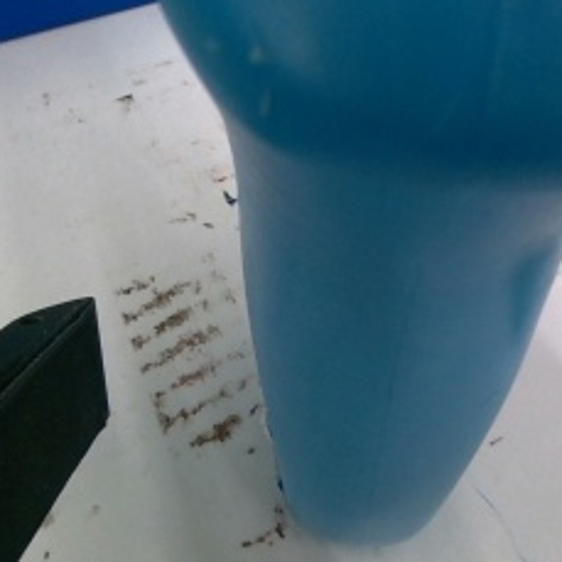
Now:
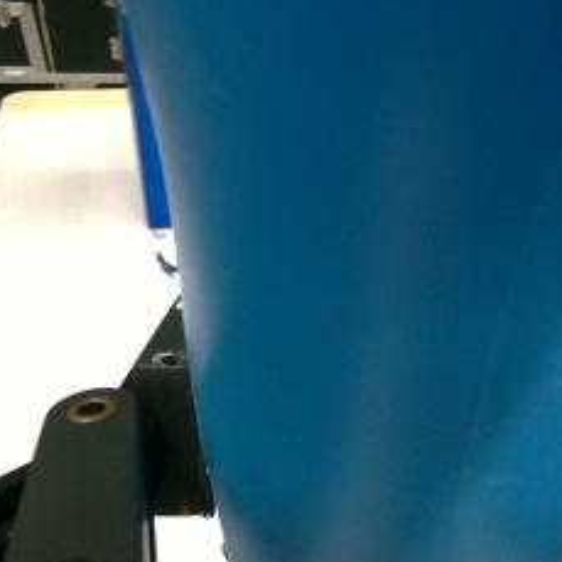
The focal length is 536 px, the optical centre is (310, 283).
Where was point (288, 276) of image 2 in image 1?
moved
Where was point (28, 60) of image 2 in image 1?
out of view
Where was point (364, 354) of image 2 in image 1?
moved
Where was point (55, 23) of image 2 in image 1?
out of view
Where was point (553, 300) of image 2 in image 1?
moved
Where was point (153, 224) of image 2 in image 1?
out of view
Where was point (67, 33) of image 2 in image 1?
out of view
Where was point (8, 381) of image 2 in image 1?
out of view
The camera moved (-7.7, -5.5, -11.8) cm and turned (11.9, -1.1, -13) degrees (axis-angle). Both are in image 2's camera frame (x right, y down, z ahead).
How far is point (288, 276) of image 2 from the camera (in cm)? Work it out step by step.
In image 1: it moved, so can't triangulate
Depth by eye ≈ 4.8 cm
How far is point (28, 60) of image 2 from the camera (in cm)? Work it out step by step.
In image 1: out of view, so can't triangulate
Depth by eye ≈ 170.3 cm
